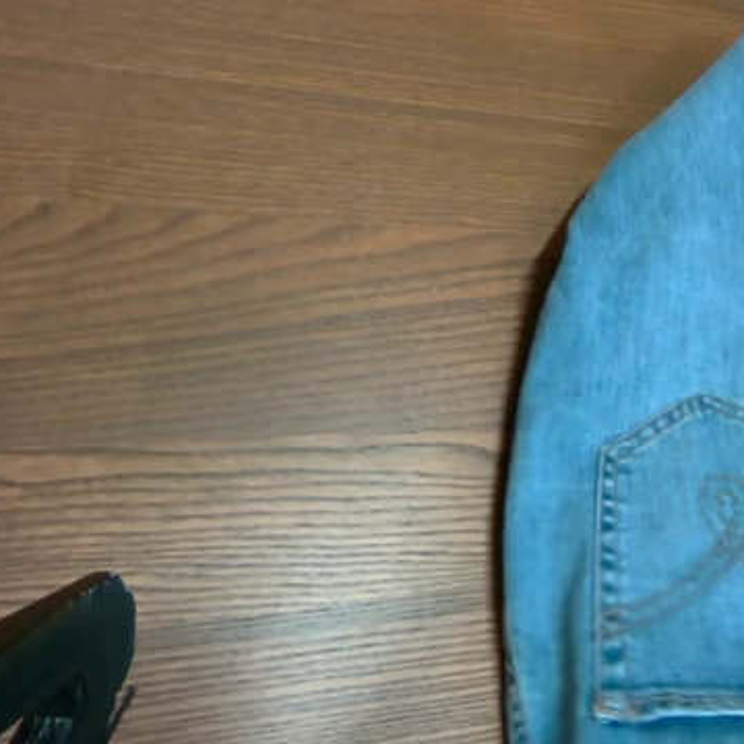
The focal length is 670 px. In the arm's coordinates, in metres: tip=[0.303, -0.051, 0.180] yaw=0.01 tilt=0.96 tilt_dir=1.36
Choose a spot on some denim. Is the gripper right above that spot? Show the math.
Denim: at (734, 474)
Spot straight below the gripper: (299, 675)
Error right in the image ≈ 0.179 m
Error up in the image ≈ 0.084 m
Image right, in the arm's axes = (cos(yaw), sin(yaw)) = (cos(0.01), sin(0.01)) = (1.000, 0.010)
Image up, in the arm's axes = (-sin(yaw), cos(yaw)) = (-0.010, 1.000)
Move = error right · image right + error up · image up = 0.179 · (1.000, 0.010) + 0.084 · (-0.010, 1.000) = (0.178, 0.086) m
New position = tip + move = (0.303, -0.051) + (0.178, 0.086) = (0.481, 0.035) m
Length of the move = √(0.178² + 0.086²) = 0.198 m
Lined up (within 0.02 m)? 0.198 ≥ 0.02, so no
